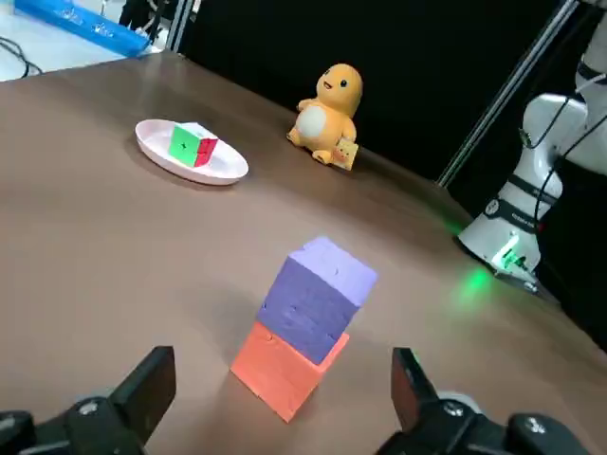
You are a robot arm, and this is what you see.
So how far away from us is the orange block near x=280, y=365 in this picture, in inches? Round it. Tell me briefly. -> Along the camera's viewing axis, the orange block near x=280, y=365 is 11 in out.
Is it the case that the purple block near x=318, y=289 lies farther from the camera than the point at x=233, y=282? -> No.
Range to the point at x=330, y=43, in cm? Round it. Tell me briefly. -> The z-distance from the camera to the point at x=330, y=43 is 127 cm.
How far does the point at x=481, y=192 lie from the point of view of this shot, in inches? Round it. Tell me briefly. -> The distance from the camera to the point at x=481, y=192 is 52 in.
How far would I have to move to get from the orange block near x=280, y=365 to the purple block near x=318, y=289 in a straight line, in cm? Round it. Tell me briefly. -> Between the orange block near x=280, y=365 and the purple block near x=318, y=289, the distance is 7 cm.
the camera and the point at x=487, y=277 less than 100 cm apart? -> Yes.
